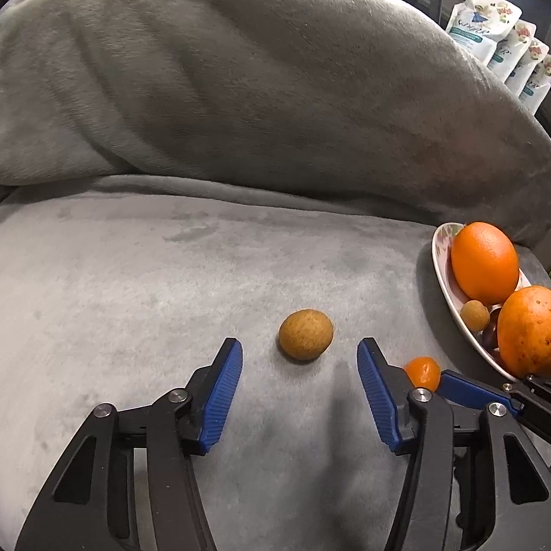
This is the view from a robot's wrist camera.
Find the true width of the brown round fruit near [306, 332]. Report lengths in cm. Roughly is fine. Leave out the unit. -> 3
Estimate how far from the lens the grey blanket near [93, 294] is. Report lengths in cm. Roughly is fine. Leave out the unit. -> 12
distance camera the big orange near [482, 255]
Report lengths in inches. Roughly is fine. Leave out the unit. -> 7
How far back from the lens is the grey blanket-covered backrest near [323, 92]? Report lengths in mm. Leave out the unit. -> 149
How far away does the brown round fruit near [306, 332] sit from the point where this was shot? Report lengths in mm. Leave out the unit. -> 128
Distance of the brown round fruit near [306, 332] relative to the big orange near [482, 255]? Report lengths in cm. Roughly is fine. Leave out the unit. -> 16
